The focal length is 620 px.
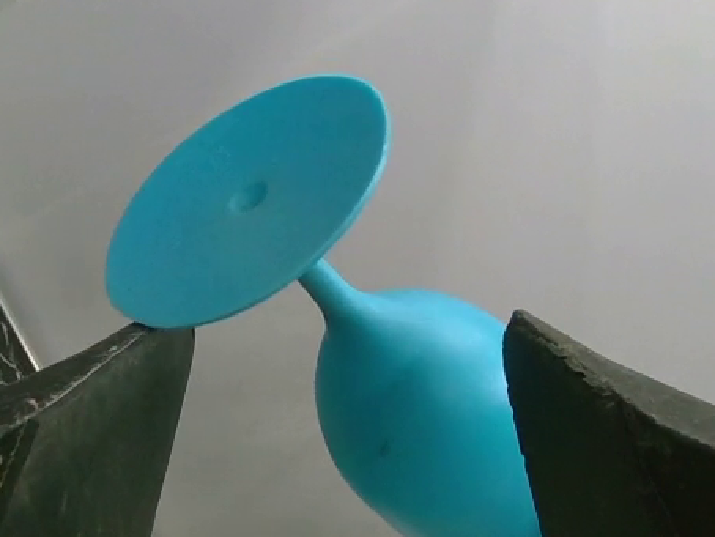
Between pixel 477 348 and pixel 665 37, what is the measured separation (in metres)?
0.575

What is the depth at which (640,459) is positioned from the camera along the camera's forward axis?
79mm

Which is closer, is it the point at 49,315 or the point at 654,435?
the point at 654,435

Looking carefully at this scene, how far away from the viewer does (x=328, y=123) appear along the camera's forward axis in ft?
0.431

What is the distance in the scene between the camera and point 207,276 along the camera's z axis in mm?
124

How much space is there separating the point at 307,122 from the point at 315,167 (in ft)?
0.052

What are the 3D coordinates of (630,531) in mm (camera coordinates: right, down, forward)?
(36, 34, 82)

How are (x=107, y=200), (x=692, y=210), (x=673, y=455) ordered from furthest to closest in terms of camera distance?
(x=107, y=200) > (x=692, y=210) > (x=673, y=455)

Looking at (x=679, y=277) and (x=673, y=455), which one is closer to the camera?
(x=673, y=455)

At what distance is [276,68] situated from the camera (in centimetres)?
68.6

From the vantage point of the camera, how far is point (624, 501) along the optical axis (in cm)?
8.3

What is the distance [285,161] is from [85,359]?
5.6cm

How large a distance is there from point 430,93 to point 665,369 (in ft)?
1.269

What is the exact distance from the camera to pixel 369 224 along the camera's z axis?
0.688 metres

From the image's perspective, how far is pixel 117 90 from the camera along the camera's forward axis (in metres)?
0.720

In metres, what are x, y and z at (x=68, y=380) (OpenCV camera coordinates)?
(-0.045, 0.017, 0.096)

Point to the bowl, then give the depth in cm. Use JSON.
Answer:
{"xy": [426, 432], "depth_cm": 17.5}

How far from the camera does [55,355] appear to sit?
2.524 ft
